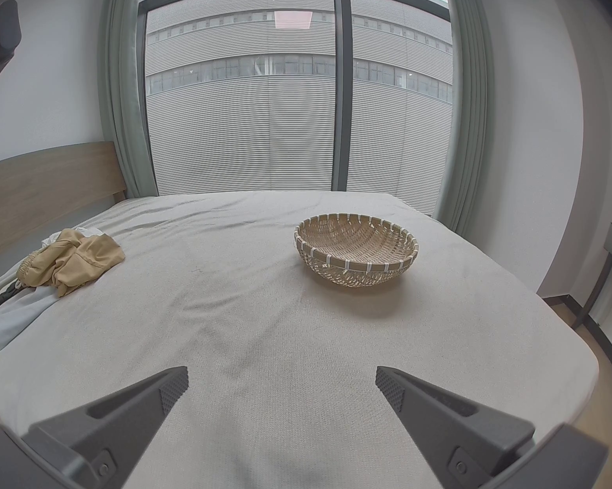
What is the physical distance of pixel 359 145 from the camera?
135.0 cm

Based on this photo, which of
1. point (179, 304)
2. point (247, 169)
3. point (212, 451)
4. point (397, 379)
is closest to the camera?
point (397, 379)

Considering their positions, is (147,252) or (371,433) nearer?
(371,433)

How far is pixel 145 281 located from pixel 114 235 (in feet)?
1.505

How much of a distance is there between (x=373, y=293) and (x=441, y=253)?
0.348m

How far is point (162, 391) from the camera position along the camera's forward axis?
0.058 metres

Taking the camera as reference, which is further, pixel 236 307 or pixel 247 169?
pixel 247 169

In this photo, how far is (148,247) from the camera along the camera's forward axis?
52.7 cm

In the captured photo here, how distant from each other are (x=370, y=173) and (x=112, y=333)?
1598 mm

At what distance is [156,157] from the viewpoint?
1.273 m

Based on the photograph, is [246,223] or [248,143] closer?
[246,223]

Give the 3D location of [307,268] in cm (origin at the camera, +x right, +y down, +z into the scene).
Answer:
(0.4, 5.3, 45.6)

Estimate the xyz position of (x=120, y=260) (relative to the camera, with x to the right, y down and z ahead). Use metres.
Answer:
(-0.531, 0.032, 0.441)

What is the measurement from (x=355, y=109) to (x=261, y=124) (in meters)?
0.643

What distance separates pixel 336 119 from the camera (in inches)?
51.79

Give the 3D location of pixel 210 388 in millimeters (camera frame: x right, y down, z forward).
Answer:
(-113, 173, 191)

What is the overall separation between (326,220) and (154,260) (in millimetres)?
484

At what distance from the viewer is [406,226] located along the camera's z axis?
784 mm

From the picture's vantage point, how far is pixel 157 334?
0.832 ft

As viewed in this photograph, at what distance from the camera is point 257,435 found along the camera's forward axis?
149 mm

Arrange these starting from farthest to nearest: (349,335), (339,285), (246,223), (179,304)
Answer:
(246,223)
(339,285)
(179,304)
(349,335)

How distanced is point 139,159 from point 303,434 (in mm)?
1717

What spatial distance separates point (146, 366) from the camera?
19.9 centimetres
